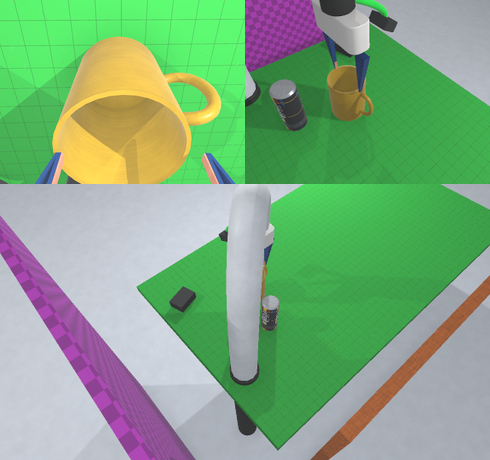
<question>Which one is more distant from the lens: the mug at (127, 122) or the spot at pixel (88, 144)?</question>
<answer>mug at (127, 122)</answer>
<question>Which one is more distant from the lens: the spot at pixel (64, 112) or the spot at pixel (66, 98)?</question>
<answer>spot at pixel (66, 98)</answer>
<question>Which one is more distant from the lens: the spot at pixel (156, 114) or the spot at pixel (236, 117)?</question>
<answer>spot at pixel (236, 117)</answer>
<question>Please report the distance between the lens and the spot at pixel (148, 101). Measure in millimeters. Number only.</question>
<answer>224</answer>
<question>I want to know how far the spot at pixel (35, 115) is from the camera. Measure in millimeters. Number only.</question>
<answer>247</answer>
